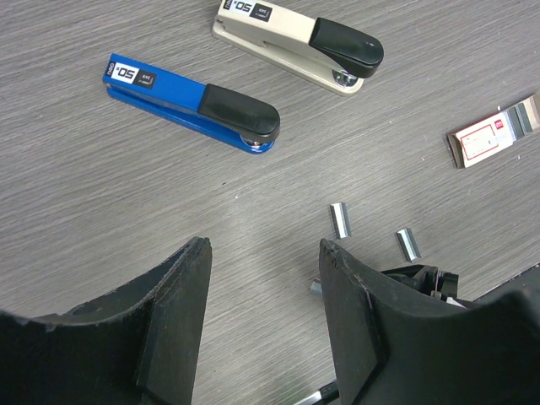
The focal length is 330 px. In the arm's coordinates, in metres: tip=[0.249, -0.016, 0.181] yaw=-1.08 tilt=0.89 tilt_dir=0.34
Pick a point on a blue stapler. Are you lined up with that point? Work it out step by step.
Blue stapler: pixel (192, 103)
Spot straight below the gripper: (232, 222)
Offset right in the picture ≈ -0.036 m
Offset up in the picture ≈ 0.096 m
Picture right, in the arm's axes = (cos(yaw), sin(yaw)) = (cos(-1.08), sin(-1.08)) = (0.471, -0.882)
Picture up, in the arm's axes = (-sin(yaw), cos(yaw)) = (0.882, 0.471)
Move = offset right * picture right + offset up * picture up = -0.036 * (0.471, -0.882) + 0.096 * (0.882, 0.471) = (0.068, 0.077) m
Target = tip + move = (0.249, -0.016) + (0.068, 0.077) = (0.317, 0.061) m
Distance to move = sqrt(0.068^2 + 0.077^2) = 0.103 m
Lined up (within 0.02 m)? 0.103 >= 0.02, so no
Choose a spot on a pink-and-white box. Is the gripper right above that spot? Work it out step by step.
Pink-and-white box: pixel (498, 133)
Spot straight below the gripper: (232, 222)
Offset right in the picture ≈ 0.288 m
Offset up in the picture ≈ 0.096 m
Picture right, in the arm's axes = (cos(yaw), sin(yaw)) = (cos(-1.08), sin(-1.08)) = (0.471, -0.882)
Picture up, in the arm's axes = (-sin(yaw), cos(yaw)) = (0.882, 0.471)
Move = offset right * picture right + offset up * picture up = 0.288 * (0.471, -0.882) + 0.096 * (0.882, 0.471) = (0.220, -0.209) m
Target = tip + move = (0.249, -0.016) + (0.220, -0.209) = (0.469, -0.225) m
Distance to move = sqrt(0.220^2 + (-0.209)^2) = 0.303 m
Lined up (within 0.02 m)? 0.303 >= 0.02, so no
